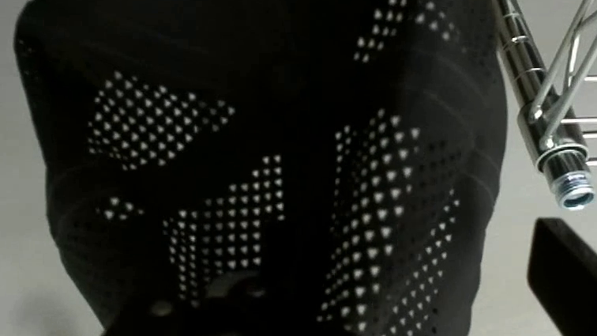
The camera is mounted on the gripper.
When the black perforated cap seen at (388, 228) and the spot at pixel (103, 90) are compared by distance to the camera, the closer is the black perforated cap seen at (388, 228).
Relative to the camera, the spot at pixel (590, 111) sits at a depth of 0.71 m.
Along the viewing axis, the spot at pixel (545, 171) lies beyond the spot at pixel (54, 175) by 0.13 m.
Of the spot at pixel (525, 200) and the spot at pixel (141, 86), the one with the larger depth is the spot at pixel (525, 200).
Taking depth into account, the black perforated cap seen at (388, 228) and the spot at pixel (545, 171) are 0.19 m apart.
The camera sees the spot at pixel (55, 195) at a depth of 0.17 m.
